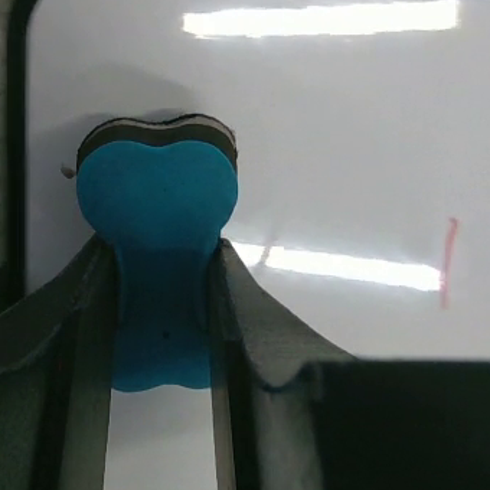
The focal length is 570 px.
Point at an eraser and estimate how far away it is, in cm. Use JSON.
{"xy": [159, 192], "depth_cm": 12.4}
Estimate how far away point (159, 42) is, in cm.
12.8
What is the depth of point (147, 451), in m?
0.160
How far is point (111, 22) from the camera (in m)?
0.127
